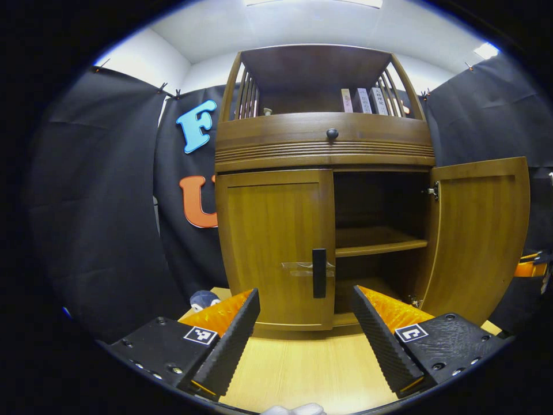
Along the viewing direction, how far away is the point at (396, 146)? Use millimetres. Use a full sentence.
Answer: The distance from the camera to the point at (396, 146) is 335 millimetres.
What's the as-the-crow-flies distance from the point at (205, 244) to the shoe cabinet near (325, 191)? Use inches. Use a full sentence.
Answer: Going straight from the point at (205, 244) to the shoe cabinet near (325, 191) covers 29.6 inches.
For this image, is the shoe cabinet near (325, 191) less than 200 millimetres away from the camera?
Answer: no
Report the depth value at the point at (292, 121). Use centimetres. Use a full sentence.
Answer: The point at (292, 121) appears at a camera distance of 37.1 centimetres.
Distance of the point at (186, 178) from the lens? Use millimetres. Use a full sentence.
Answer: The camera is separated from the point at (186, 178) by 875 millimetres.
